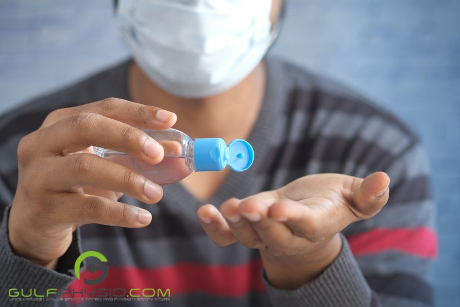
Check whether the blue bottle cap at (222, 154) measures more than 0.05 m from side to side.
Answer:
Nope
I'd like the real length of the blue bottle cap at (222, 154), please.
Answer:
The maximum extent of the blue bottle cap at (222, 154) is roughly 0.038 m.
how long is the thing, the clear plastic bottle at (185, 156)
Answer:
The length of the clear plastic bottle at (185, 156) is about 0.104 m.
